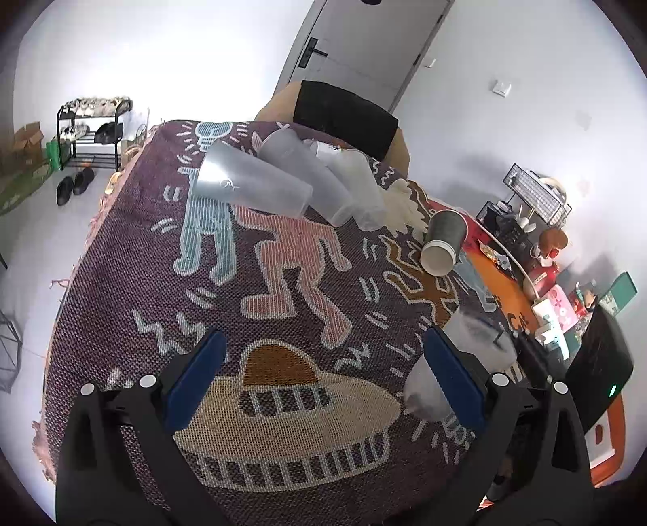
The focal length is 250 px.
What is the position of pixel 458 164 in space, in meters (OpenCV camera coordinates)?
(0.738, -0.516, 1.145)

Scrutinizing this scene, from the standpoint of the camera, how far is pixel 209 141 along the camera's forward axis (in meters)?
0.428

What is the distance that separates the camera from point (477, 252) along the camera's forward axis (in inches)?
24.41

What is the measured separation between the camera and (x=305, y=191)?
13.45 inches

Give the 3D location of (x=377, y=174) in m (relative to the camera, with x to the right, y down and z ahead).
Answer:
(0.144, -0.224, 0.624)

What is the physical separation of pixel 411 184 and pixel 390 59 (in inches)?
56.97

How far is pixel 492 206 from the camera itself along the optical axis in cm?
80.3

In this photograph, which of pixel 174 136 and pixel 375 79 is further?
pixel 375 79

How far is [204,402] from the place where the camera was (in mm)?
161

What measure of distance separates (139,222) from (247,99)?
5.417 feet

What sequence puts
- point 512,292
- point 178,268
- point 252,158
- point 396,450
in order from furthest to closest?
point 512,292
point 252,158
point 178,268
point 396,450

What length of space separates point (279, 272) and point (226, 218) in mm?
108

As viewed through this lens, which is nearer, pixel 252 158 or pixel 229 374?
pixel 229 374

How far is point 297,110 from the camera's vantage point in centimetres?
60.4

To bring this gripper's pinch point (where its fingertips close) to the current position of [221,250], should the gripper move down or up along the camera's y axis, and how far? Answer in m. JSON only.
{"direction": "up", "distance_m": 0.046}

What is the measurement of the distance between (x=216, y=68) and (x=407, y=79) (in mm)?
1409

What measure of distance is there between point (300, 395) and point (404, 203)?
521 mm

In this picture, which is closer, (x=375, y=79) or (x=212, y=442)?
(x=212, y=442)

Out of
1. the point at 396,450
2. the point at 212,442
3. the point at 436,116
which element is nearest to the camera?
the point at 212,442

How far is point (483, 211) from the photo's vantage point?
846mm

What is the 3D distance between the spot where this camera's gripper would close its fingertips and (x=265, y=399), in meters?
0.113

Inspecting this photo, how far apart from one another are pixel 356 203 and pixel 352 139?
383mm

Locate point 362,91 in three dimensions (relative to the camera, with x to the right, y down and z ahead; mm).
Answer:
(298, -1259, 1544)

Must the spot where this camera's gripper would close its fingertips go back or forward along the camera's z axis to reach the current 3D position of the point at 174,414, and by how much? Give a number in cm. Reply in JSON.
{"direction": "back", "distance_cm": 7.0}

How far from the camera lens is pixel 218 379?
0.180 m

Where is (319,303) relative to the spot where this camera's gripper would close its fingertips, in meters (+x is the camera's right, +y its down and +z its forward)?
(-0.004, 0.015, 0.150)

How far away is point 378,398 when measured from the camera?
0.223 m
